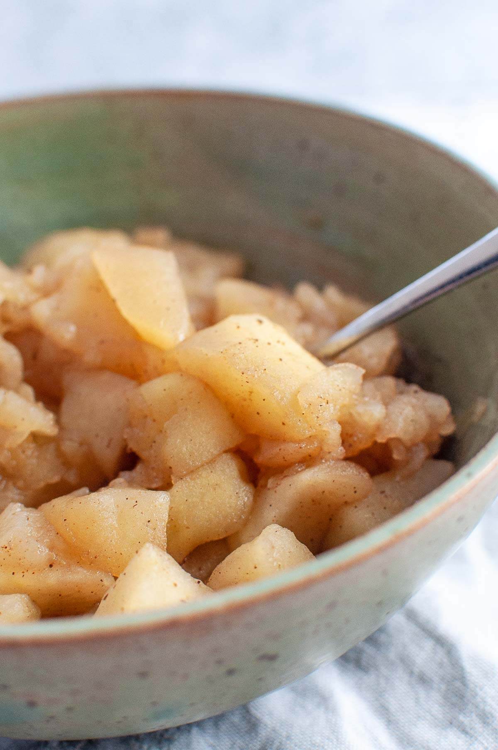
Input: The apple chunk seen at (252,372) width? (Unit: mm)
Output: 20 mm
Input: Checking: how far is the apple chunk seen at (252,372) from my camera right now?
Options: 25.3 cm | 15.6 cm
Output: 25.3 cm
